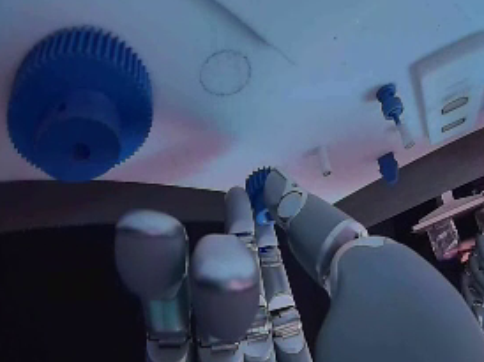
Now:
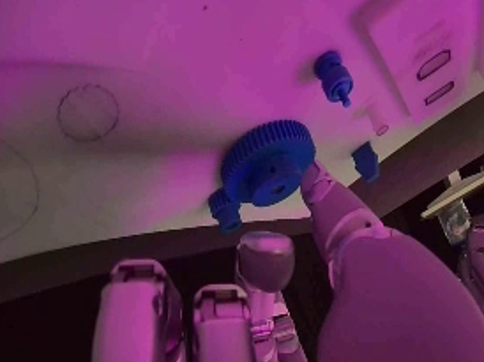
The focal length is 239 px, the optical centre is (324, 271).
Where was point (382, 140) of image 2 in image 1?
[405, 153]
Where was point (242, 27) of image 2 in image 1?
[349, 56]
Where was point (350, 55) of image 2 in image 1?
[403, 90]
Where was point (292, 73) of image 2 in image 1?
[361, 94]
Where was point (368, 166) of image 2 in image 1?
[390, 171]
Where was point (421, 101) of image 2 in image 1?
[439, 129]
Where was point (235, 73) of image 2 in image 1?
[330, 83]
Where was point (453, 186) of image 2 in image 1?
[445, 205]
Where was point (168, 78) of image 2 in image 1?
[290, 72]
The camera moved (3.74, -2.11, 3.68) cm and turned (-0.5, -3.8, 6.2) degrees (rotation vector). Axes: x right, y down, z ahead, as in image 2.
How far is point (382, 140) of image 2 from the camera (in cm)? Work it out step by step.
Match in image 1: (405, 153)
Lens distortion: too large to triangulate
Depth by eye: about 19.9 cm
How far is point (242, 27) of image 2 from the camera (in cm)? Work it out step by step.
Match in image 1: (349, 56)
Lens distortion: too large to triangulate
Depth by eye: about 6.2 cm
